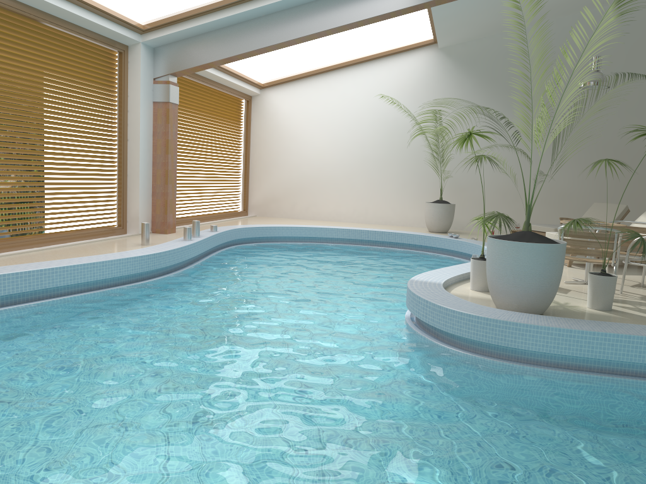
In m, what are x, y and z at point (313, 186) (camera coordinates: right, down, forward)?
(-0.24, -1.37, 13.88)

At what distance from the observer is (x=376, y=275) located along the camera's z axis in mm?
7988

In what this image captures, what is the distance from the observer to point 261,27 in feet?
28.5

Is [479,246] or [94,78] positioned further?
[479,246]

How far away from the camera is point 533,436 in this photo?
3079mm

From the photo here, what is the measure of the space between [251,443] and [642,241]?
387cm

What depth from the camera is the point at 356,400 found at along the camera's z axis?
3.46 meters

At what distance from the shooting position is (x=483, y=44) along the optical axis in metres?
12.6

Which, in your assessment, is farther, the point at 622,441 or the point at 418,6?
the point at 418,6

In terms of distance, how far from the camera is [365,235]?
11.3 metres

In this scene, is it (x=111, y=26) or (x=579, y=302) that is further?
(x=111, y=26)

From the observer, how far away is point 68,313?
16.8 ft

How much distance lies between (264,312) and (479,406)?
8.56 ft

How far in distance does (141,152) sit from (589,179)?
9404 mm

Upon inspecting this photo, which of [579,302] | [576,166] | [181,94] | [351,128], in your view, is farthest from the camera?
[351,128]

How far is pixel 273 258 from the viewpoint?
9047mm

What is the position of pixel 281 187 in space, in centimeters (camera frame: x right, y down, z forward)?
(-104, -137, 1408)

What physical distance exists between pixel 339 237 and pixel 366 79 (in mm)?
4304

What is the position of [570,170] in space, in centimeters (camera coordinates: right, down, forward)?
(549, -159, 1241)

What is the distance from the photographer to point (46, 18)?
23.4 ft

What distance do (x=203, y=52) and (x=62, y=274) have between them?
4789mm

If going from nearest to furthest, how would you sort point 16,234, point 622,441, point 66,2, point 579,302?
point 622,441
point 579,302
point 66,2
point 16,234

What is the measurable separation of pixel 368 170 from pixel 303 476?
11373 mm
